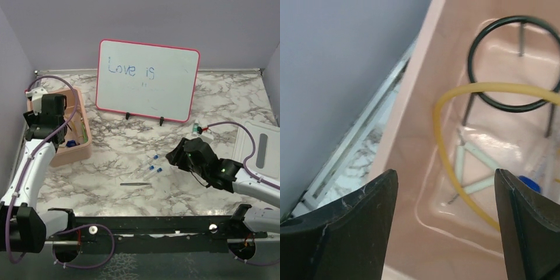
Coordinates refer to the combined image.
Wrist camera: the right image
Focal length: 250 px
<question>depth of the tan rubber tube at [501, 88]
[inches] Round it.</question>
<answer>Maybe 8 in.</answer>
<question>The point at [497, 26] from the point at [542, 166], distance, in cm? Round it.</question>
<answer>Estimated: 17 cm.</answer>
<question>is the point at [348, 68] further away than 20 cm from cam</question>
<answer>Yes.</answer>
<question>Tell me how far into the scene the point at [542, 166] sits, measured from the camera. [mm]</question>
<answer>It's 283 mm away.</answer>
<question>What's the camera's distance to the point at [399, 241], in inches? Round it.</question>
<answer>Estimated at 9 in.</answer>
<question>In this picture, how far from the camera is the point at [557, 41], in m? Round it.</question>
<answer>Close to 0.19 m.</answer>
